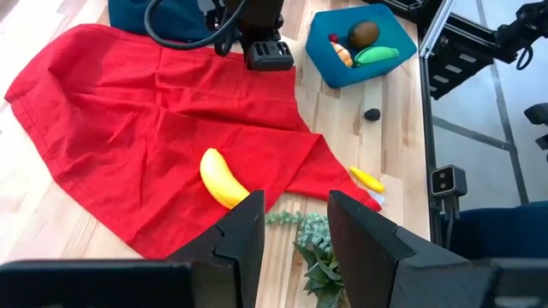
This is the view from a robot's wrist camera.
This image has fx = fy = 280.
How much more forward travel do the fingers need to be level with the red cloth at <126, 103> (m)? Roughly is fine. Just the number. 0.28
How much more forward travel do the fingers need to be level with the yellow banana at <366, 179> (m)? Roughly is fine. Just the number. 0.30
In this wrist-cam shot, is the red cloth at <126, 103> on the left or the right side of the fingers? left
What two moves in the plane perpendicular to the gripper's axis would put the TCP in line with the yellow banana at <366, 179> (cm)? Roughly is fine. right by 13; down by 13
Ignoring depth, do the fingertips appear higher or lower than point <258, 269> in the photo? higher
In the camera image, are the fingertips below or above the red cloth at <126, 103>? below
